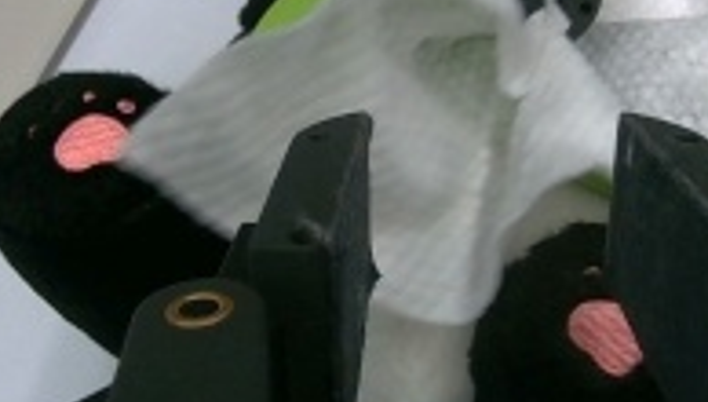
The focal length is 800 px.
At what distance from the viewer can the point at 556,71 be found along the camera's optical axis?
5.90 inches

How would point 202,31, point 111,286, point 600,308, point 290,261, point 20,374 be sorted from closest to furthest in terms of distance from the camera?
point 290,261 → point 600,308 → point 111,286 → point 20,374 → point 202,31

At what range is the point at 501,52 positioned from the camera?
0.499 feet

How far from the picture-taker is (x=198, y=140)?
155mm

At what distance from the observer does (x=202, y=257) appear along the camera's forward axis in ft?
0.543

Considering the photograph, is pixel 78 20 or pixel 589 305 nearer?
pixel 589 305

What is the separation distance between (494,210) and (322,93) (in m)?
0.040

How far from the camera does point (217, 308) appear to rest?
0.073 meters

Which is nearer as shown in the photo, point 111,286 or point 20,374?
point 111,286

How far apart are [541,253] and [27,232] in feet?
0.321

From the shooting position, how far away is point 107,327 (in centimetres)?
17.1

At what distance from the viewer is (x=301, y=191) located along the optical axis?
8.4 cm

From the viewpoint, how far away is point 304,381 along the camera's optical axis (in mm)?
78

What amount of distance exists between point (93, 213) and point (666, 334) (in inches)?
4.31

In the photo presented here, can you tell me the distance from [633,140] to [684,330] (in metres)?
0.025

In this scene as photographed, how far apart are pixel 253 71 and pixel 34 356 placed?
170 millimetres

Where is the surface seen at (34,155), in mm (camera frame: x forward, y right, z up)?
(158, -61, 9)

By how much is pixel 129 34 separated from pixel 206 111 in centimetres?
19.0

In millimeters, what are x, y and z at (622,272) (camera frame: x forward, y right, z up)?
(101, 35, -9)

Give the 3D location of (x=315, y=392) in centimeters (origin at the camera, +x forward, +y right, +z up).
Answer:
(7.9, -0.3, -1.8)

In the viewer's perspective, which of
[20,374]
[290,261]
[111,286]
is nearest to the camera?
[290,261]

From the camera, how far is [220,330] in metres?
0.068
